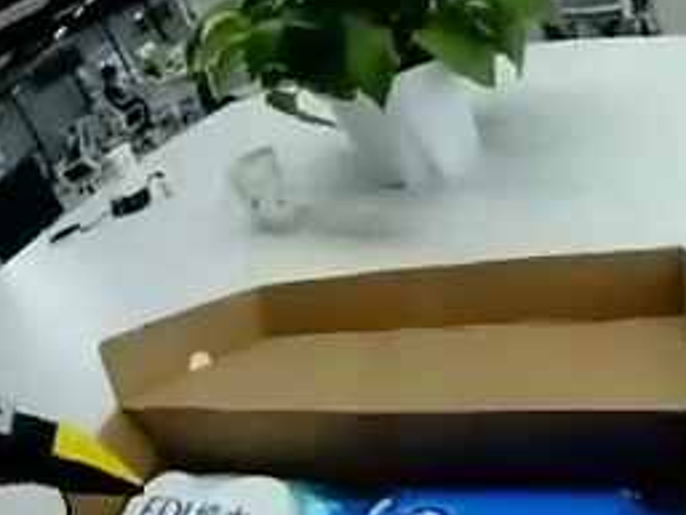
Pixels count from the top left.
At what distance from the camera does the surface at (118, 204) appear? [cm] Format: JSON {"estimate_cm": 108.0}
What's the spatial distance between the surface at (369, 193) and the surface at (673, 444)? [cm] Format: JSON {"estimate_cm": 50.4}
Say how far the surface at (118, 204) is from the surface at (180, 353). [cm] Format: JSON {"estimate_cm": 82.9}
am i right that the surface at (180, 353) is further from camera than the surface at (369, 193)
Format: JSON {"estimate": false}
